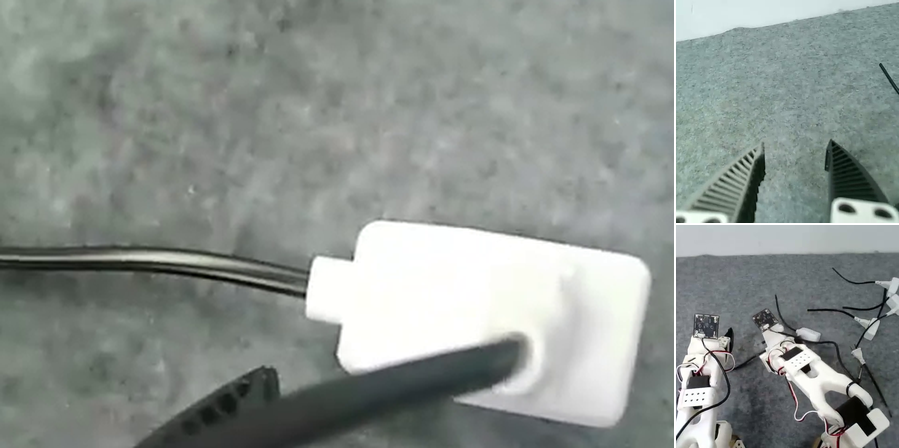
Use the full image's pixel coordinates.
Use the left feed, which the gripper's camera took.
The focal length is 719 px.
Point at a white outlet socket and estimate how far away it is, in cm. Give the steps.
Position in the image: (495, 314)
Edges: (309, 287), (636, 345)
Apparent span = sqrt((636 - 309)^2 + (345 - 287)^2) = 332 px
Actual span ≈ 5.6 cm
Distance from the camera = focal length * actual span / apparent span = 719 * 5.6 / 332 = 12.1 cm
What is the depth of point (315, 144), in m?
0.144
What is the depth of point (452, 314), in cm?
11.8
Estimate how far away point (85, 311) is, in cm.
14.1
